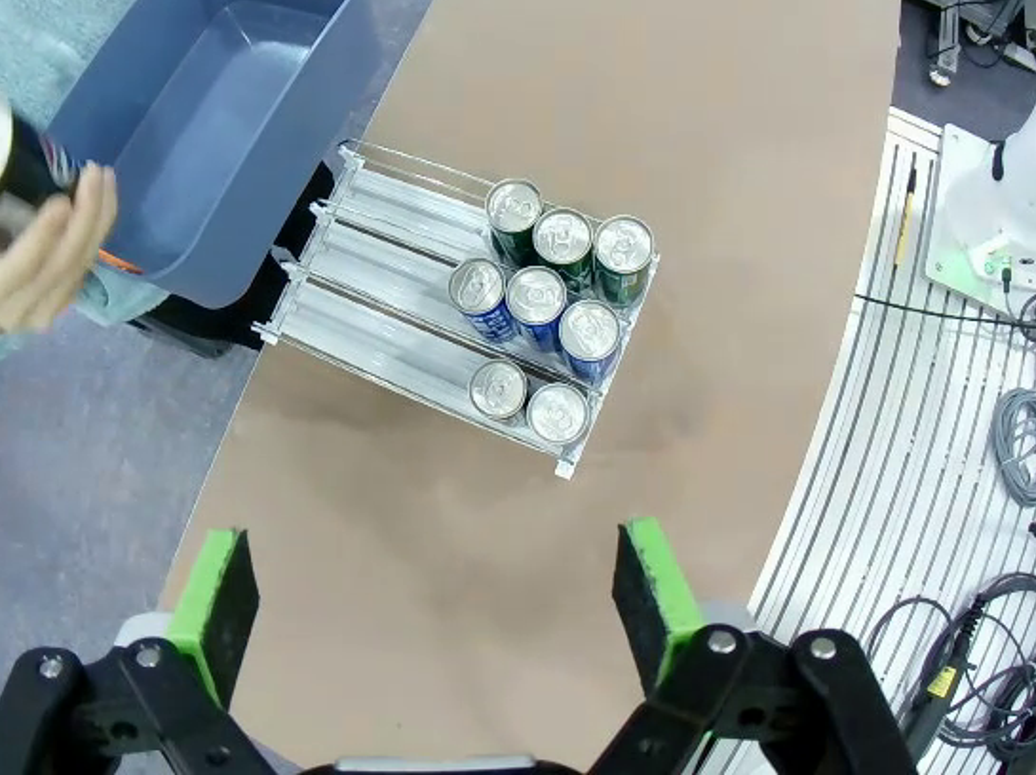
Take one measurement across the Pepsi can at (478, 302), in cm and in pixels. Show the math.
Actual span ≈ 4.2 cm
Edges: (456, 308), (504, 296)
Span in the image = √((504 − 456)² + (308 − 296)²) = 49 px
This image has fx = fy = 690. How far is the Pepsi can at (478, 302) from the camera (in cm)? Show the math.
Distance = focal length × actual span / span in the image = 690 × 4.2 / 49 = 59.1 cm
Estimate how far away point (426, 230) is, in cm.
75.6
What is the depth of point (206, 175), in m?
0.58
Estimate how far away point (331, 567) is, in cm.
70.4
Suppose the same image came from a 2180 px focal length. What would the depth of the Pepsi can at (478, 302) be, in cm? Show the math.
Distance = focal length × actual span / span in the image = 2180 × 4.2 / 49 = 186.9 cm
